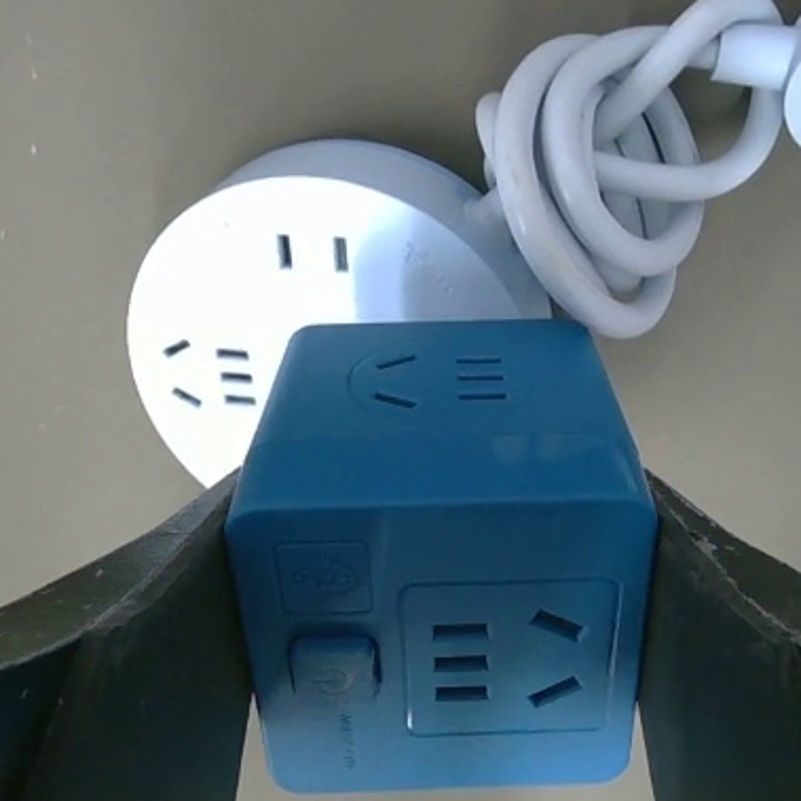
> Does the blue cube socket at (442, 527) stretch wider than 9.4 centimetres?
No.
